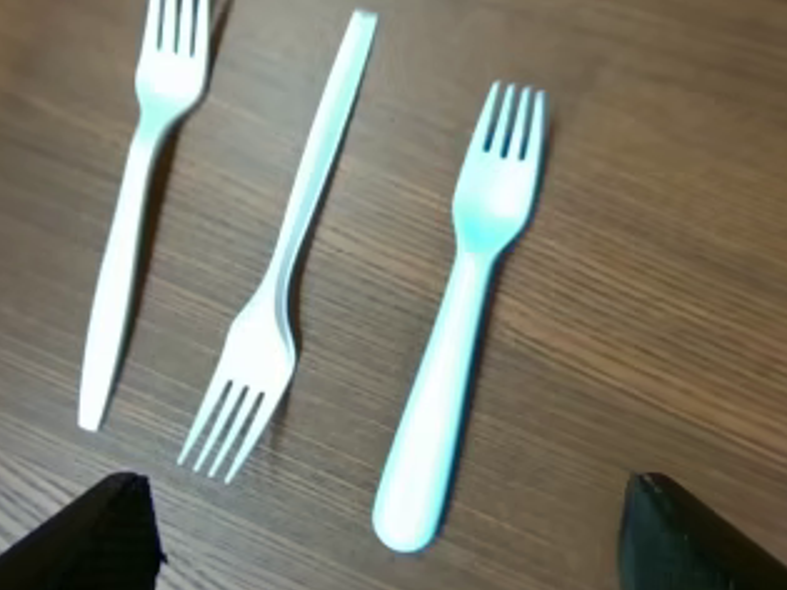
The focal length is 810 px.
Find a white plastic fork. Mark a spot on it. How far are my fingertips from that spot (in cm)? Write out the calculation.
Where the fingertips would meet: pixel (387, 512), depth ≈ 9.5 cm
White plastic fork: pixel (498, 186), depth ≈ 27.3 cm
Forward = object depth - fingertip depth = 27.3 - 9.5 = 17.8 cm
Right of the fingertips ≈ 3.5 cm
Down from the fingertips ≈ -4.7 cm
Straight-line distance = √(forward² + right² + down²) = √(17.8² + 3.5² + (-4.7)²) = 18.7 cm
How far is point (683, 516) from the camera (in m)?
0.079
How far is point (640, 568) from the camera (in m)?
0.090
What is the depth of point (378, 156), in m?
0.286
